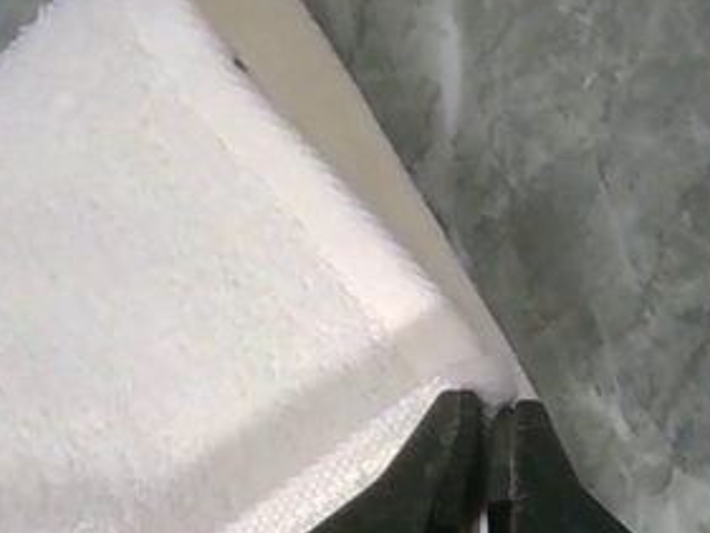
**Question:** What's the length of the vector from the point at [195, 127] to the point at [132, 286], in inches? Digits only.
**Answer:** 1.3

**Question:** How far back from the lens is the point at [602, 167], in inches? Digits only.
**Answer:** 7.1

**Question:** Tell me how far into the scene the point at [519, 104] sits, measured from the camera. (in inches) Digits only.
**Answer:** 7.4

**Question:** Estimate, in the real 3D scene, the distance from the point at [602, 167] to the point at [519, 104]. (in inches) Digits only.
**Answer:** 0.7

**Question:** For this image, determine the depth of the point at [630, 301]. (in inches) Digits only.
**Answer:** 7.1

**Question:** please estimate depth for the point at [496, 21]
(in inches) Digits only.
**Answer:** 7.5

